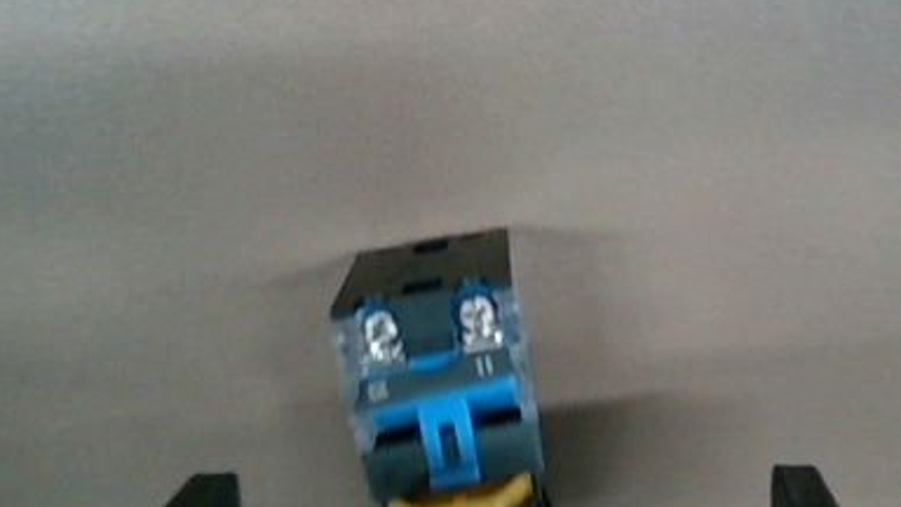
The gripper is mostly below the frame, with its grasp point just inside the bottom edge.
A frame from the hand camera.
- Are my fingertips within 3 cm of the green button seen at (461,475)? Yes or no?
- Yes.
